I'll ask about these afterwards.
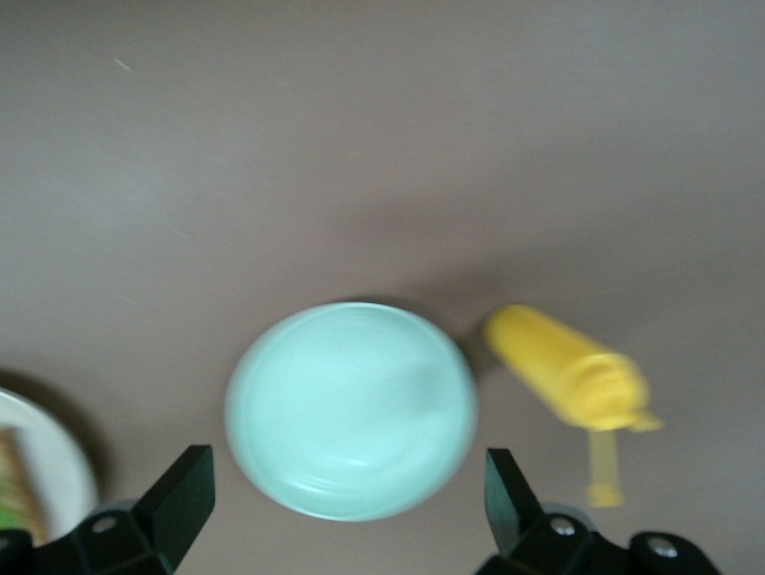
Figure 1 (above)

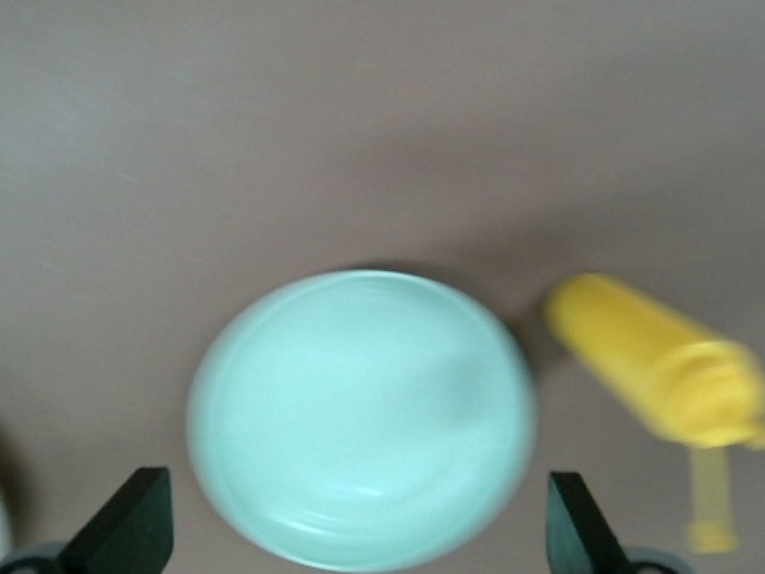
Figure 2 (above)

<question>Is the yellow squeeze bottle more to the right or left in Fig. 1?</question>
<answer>right</answer>
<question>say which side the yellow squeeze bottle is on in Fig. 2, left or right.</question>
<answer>right</answer>
